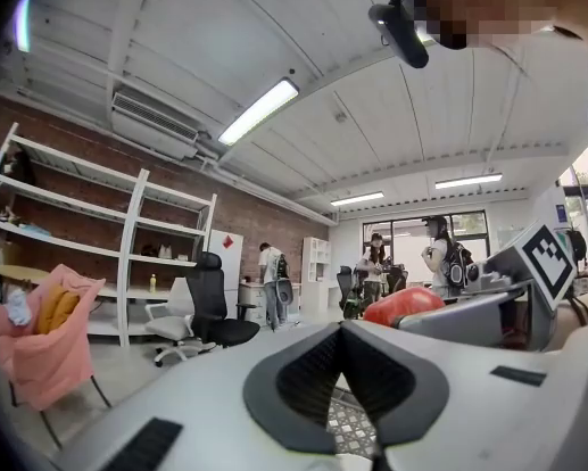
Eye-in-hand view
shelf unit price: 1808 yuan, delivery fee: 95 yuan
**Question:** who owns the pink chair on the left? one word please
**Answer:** unknown

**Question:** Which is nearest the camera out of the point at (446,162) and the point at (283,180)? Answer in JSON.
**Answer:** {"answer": "point at (446,162)"}

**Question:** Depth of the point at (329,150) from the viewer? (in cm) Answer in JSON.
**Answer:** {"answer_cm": 216}

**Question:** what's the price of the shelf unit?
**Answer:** the shelf unit costs 1808 yuan.

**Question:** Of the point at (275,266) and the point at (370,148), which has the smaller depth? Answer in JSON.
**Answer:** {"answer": "point at (370,148)"}

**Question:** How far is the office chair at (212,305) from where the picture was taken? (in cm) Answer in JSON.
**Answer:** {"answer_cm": 148}

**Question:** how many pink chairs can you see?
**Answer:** there is one pink chair.

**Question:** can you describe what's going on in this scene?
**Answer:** it's a wide view of a bright indoor workspace with a brick wall, white shelves and several chairs, seen past a dark gripper in the foreground. a few people are standing toward the back, some of them wearing backpacks. long ceiling lights and large windows light up the room.

